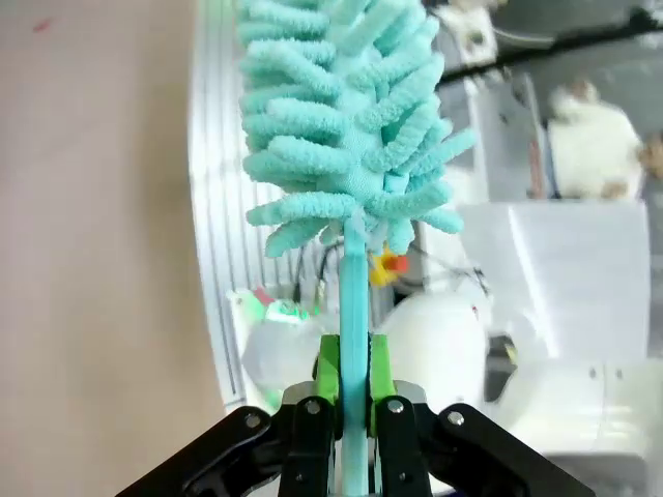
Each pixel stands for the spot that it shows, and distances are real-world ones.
As the crow flies, the spot at pixel 404,111 to the spot at pixel 362,386 is ten centimetres.
As the crow flies, the spot at pixel 149,402 to the spot at pixel 344,403 is thirty-seven centimetres.
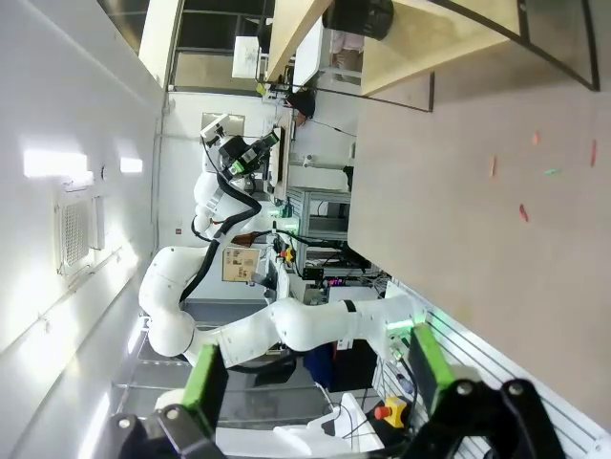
As the crow flies, the spot at pixel 163,18 to the spot at pixel 577,120 is four hundred seventy-one centimetres.
As the crow flies, the spot at pixel 597,165 to the spot at pixel 579,358 is twenty-four centimetres.
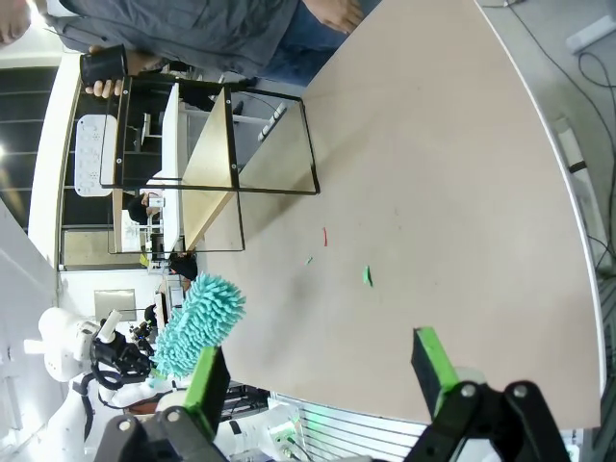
As the crow flies, the spot at pixel 80,274 to the spot at pixel 474,387 is four hundred eighty-one centimetres.
As the crow flies, the spot at pixel 500,352 to the spot at pixel 394,67 is thirty-eight centimetres.
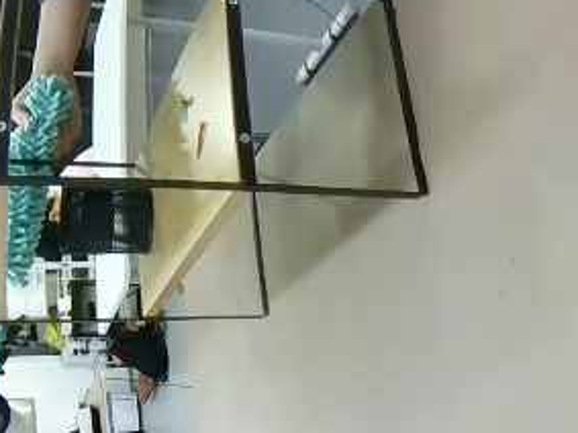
As the crow flies, the spot at pixel 556,195 to the spot at pixel 393,94 is twenty-three centimetres.
As the crow flies, the spot at pixel 411,423 to the spot at pixel 450,329 is eleven centimetres.
